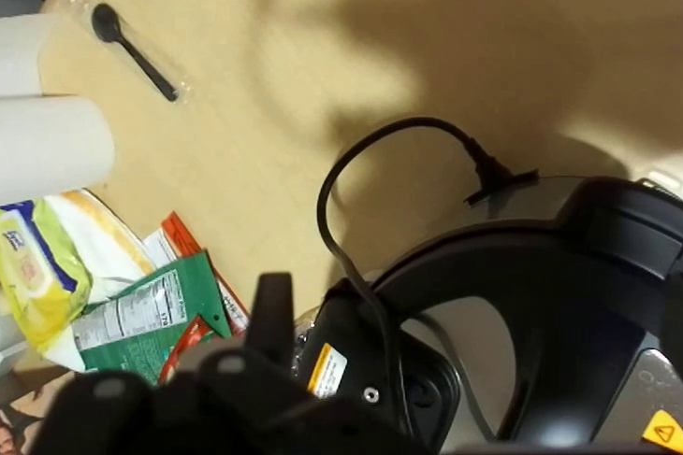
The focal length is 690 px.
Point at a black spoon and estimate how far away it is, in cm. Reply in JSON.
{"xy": [135, 52], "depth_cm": 73.7}
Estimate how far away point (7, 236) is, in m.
0.824
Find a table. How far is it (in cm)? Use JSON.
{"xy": [457, 44], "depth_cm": 60.4}
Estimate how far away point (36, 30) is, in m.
0.746
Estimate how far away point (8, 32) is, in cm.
70.6
